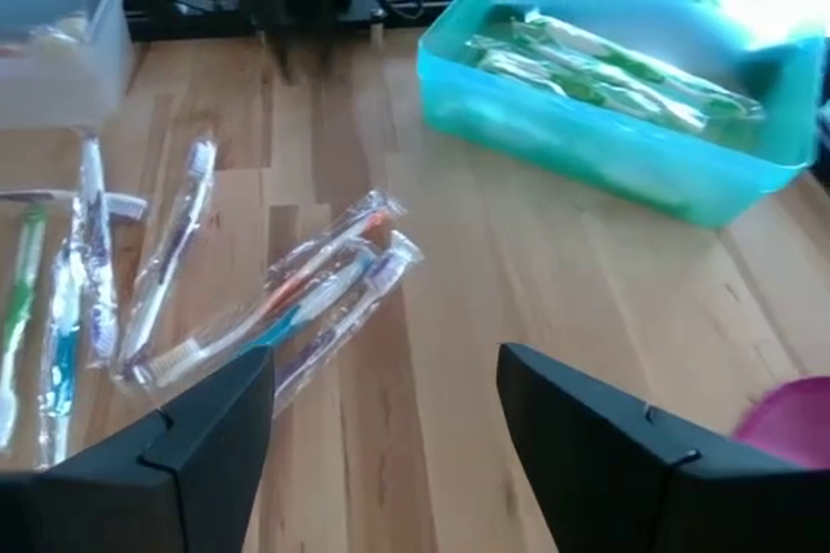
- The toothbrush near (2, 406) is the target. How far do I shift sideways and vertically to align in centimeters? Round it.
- That's 20 centimeters left and 11 centimeters down.
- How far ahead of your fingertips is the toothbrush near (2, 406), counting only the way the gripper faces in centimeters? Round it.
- Roughly 13 centimeters.
